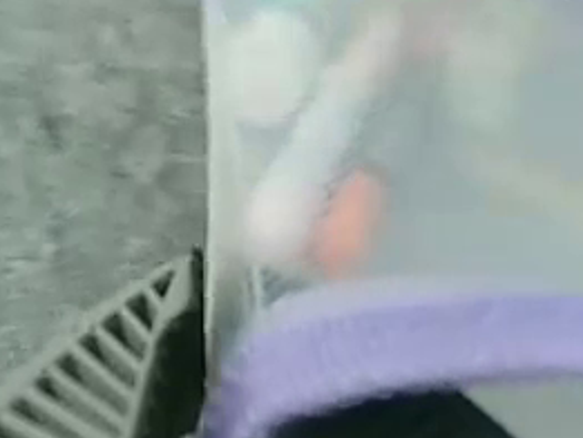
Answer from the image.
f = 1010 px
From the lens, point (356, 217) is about 26.3 centimetres away.
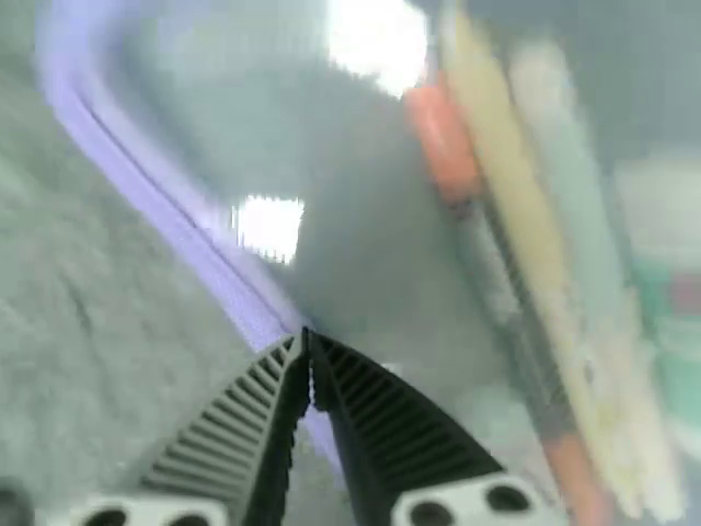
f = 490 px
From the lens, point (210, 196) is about 15.9 centimetres away.
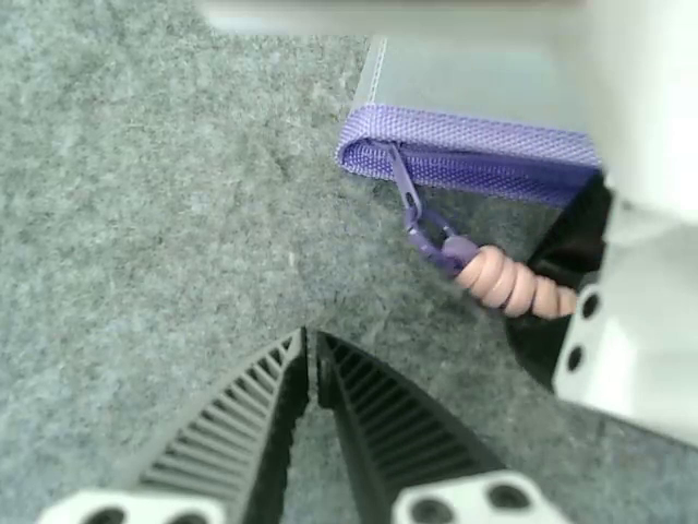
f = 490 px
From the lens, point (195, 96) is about 16.4 centimetres away.
